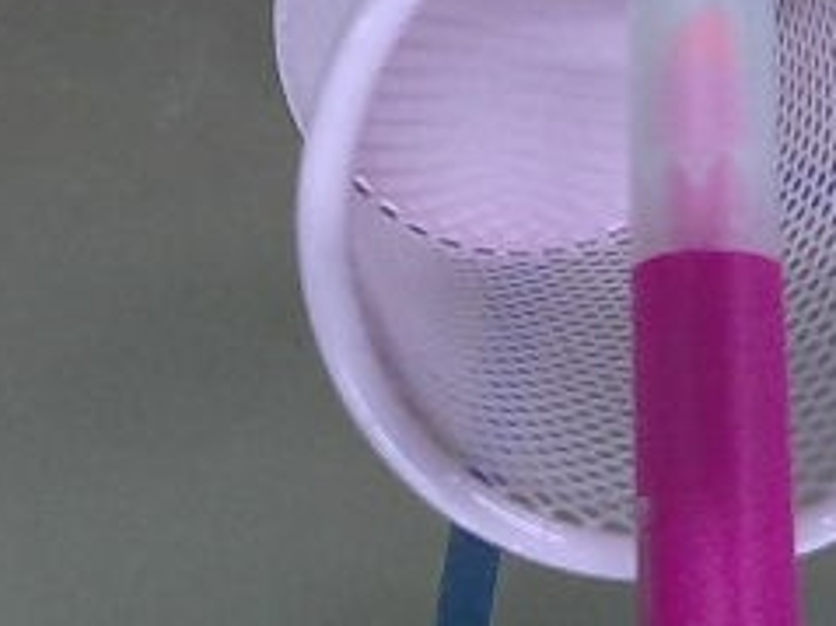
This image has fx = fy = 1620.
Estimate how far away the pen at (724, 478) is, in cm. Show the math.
Physical size ~ 1.5 cm
Opposite edges: (639, 483), (793, 475)
Size in the image = sqrt((793 - 639)**2 + (483 - 475)**2) = 154 px
Depth = focal length * physical size / size in the image = 1620 * 1.5 / 154 = 15.8 cm
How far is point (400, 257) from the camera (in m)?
0.243
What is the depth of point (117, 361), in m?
0.263
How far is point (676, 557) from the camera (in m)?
0.153
